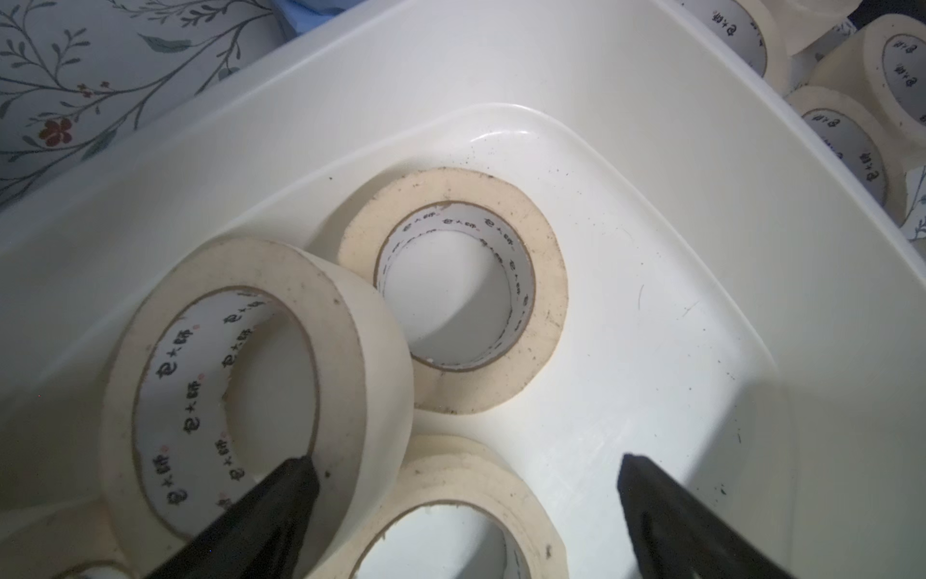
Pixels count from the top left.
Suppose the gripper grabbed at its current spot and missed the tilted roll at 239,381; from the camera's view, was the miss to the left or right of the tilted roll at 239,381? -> Right.
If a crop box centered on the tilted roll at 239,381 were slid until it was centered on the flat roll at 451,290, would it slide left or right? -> Right.
